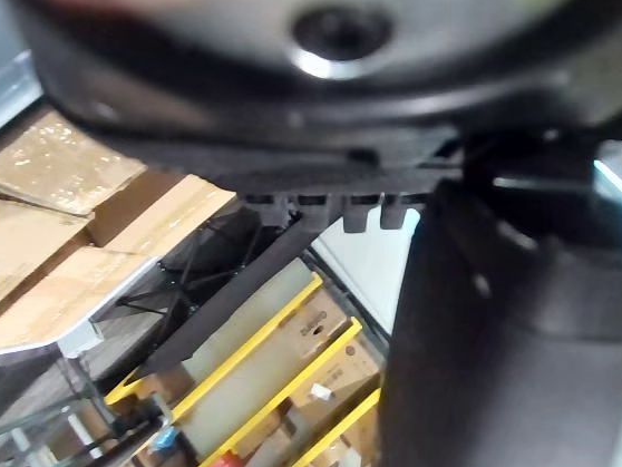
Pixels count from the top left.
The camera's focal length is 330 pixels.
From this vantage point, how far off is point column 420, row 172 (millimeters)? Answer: 63
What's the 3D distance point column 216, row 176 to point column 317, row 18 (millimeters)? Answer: 37
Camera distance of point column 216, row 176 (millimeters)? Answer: 69
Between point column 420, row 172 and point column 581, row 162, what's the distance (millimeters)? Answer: 26
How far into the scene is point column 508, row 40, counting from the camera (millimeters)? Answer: 40
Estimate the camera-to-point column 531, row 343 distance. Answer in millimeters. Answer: 37
